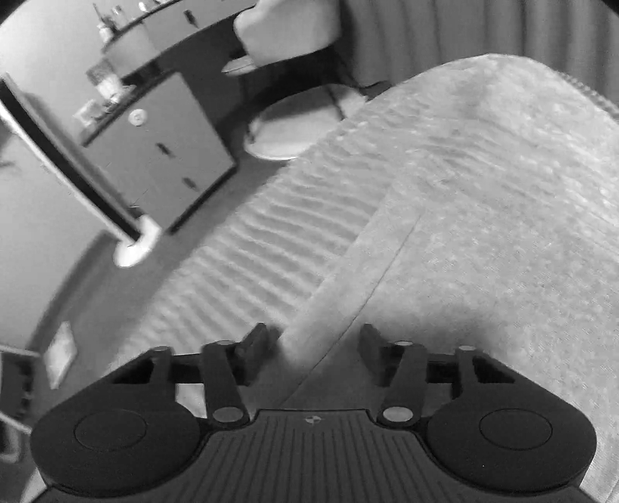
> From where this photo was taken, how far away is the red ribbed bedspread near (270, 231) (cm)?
20 cm
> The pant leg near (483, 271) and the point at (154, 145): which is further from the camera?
the point at (154, 145)
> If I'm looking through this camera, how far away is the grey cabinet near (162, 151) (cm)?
84 cm
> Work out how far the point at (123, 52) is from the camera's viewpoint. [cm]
61 cm
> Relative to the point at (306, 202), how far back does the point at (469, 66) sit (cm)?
5 cm
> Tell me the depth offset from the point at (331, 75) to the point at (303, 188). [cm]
-97 cm
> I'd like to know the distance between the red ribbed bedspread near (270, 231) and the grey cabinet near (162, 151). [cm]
90 cm
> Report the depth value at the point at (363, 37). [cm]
94 cm
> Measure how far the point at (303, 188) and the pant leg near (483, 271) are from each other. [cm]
14 cm
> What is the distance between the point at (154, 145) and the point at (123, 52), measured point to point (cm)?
39 cm
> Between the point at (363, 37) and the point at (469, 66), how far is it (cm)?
100 cm
